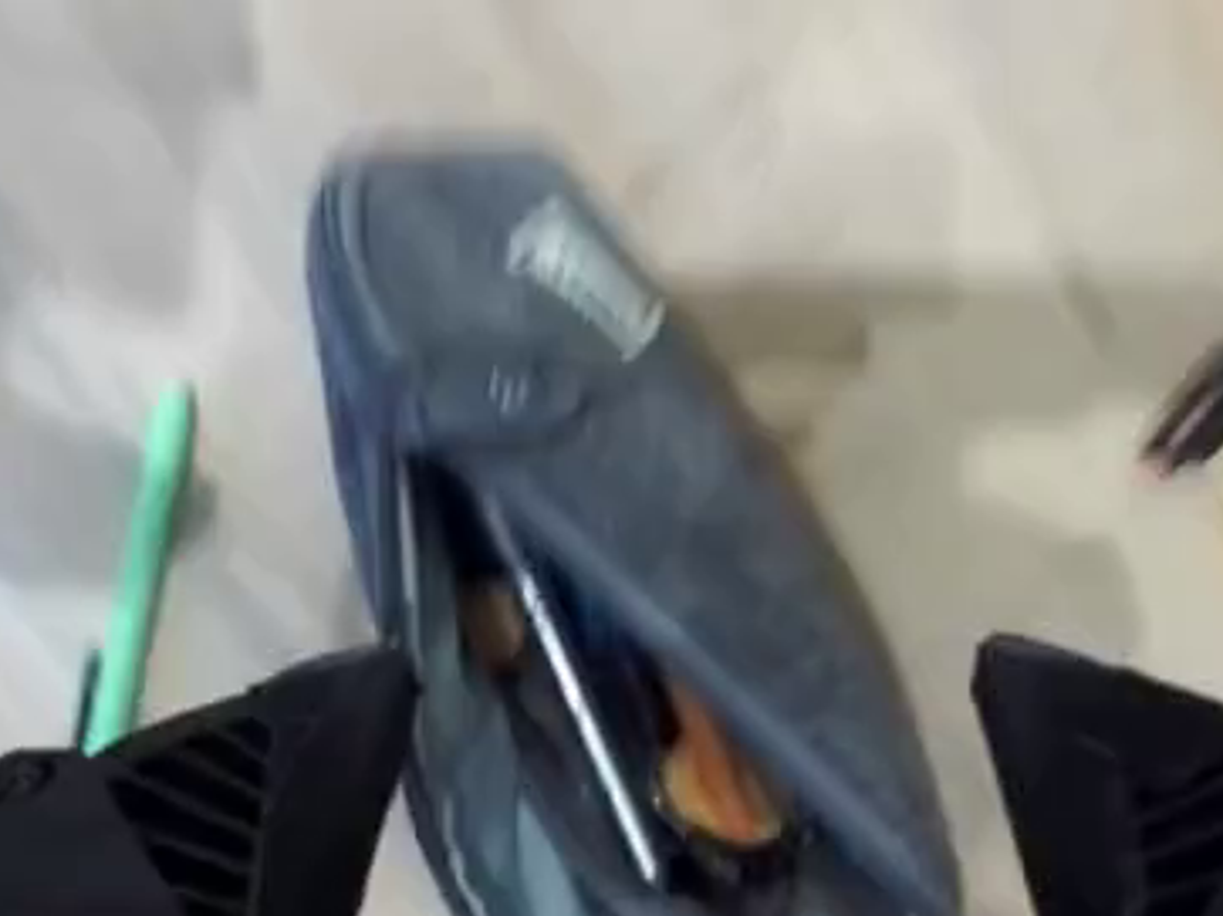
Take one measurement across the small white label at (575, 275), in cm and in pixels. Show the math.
Physical size ≈ 4.1 cm
Opposite edges: (521, 221), (648, 348)
Apparent size = √((648 − 521)² + (348 − 221)²) = 180 px
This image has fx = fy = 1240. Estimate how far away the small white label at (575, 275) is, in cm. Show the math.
Distance from the camera = focal length × physical size ÷ apparent size = 1240 × 4.1 ÷ 180 = 28.2 cm
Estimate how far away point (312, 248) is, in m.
0.266
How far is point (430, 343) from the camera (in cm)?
24.7
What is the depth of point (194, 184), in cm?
33.0
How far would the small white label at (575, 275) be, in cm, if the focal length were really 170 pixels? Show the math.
Distance from the camera = focal length × physical size ÷ apparent size = 170 × 4.1 ÷ 180 = 3.9 cm
